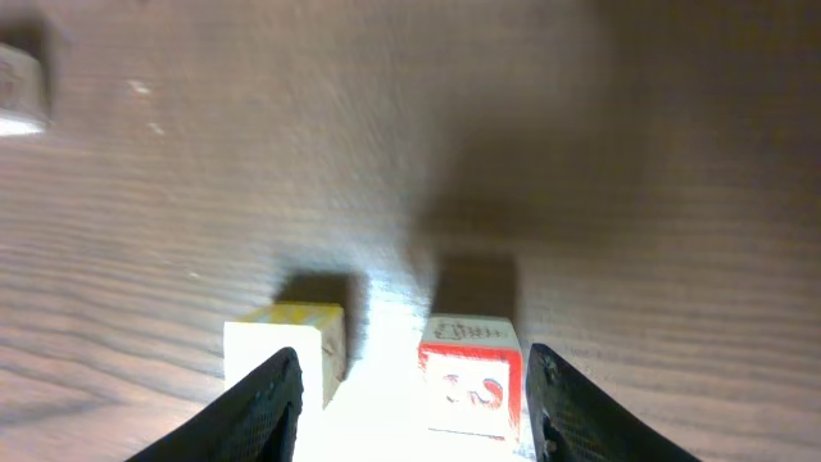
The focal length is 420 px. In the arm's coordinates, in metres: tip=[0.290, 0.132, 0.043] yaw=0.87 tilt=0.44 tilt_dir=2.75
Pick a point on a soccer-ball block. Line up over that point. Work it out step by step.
Soccer-ball block: at (468, 347)
Spot straight below the gripper: (418, 349)
Gap right in the image ≈ 0.014 m
Gap up in the image ≈ 0.001 m
Image right, in the arm's axes = (cos(yaw), sin(yaw)) = (cos(0.87), sin(0.87)) = (0.645, 0.764)
Image up, in the arm's axes = (-sin(yaw), cos(yaw)) = (-0.764, 0.645)
Move = gap right * image right + gap up * image up = 0.014 * (0.645, 0.764) + 0.001 * (-0.764, 0.645) = (0.008, 0.011) m
Target = tip + move = (0.290, 0.132) + (0.008, 0.011) = (0.298, 0.143) m
Length of the move = sqrt(0.008^2 + 0.011^2) = 0.014 m
Lined up already (within 0.02 m)? 0.014 < 0.02, so yes
